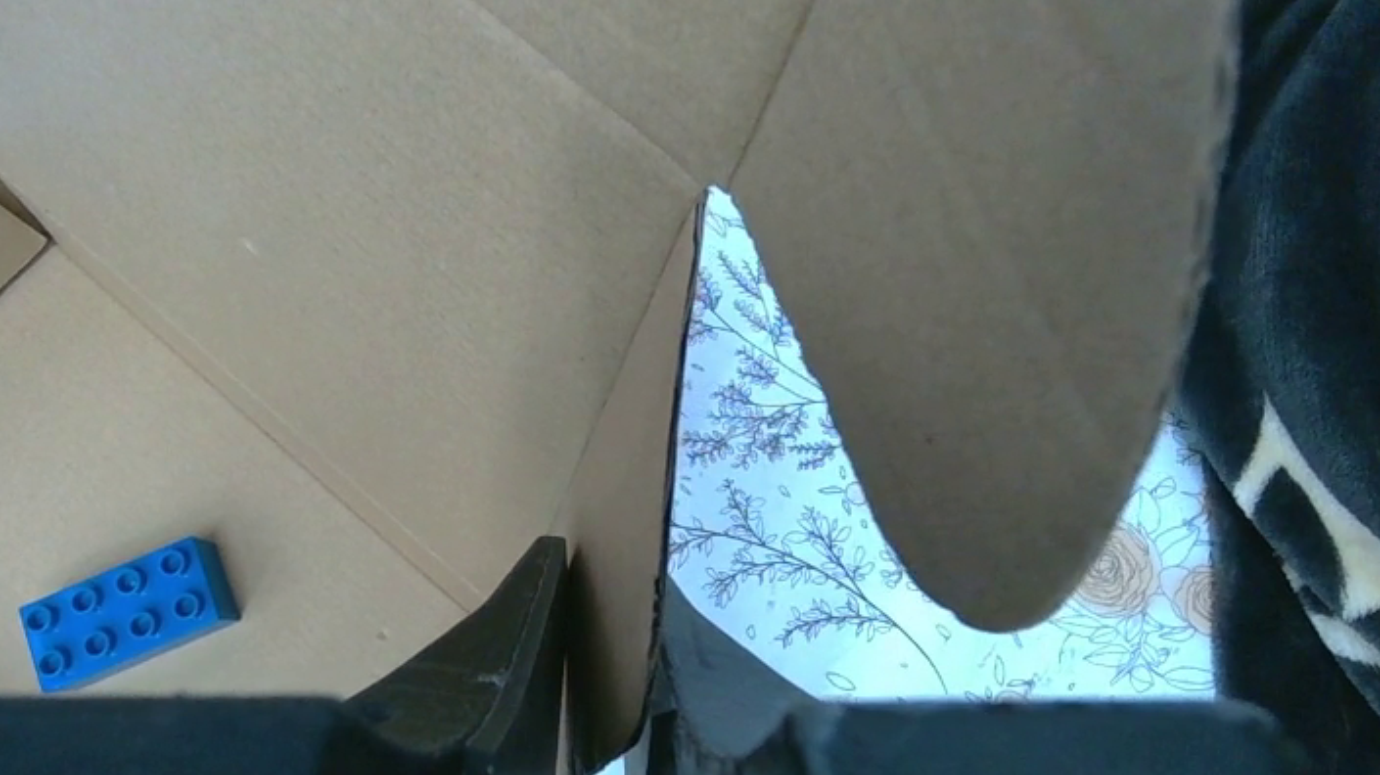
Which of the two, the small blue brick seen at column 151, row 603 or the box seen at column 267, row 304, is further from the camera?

the small blue brick

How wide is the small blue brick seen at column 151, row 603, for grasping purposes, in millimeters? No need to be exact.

34mm

